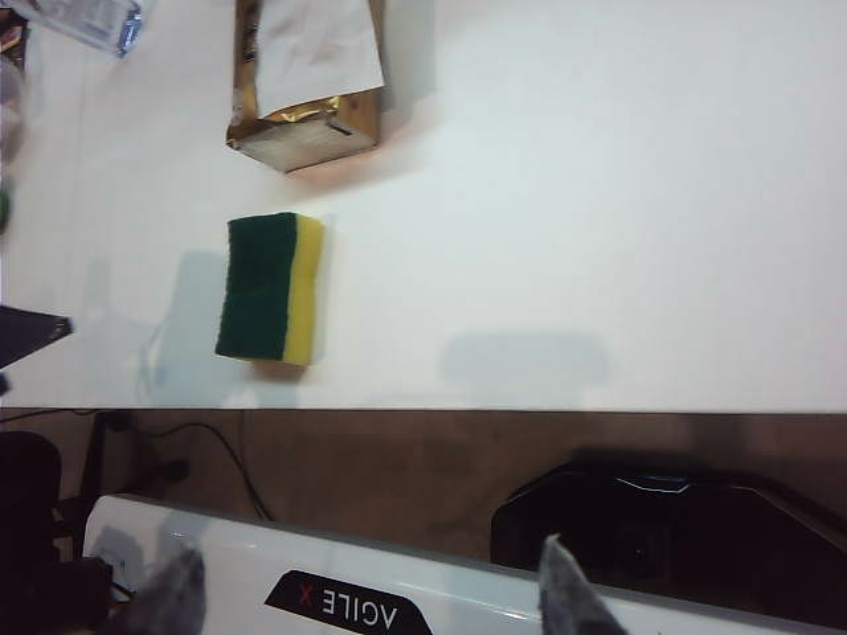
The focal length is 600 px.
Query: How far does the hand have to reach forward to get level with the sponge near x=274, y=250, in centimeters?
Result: 31.5
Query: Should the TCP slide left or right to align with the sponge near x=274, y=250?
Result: left
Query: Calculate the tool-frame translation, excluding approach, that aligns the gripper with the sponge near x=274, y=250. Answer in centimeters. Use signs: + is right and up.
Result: -10.6, -9.8
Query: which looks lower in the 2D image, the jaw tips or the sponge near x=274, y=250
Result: the jaw tips
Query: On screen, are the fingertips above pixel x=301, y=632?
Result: yes
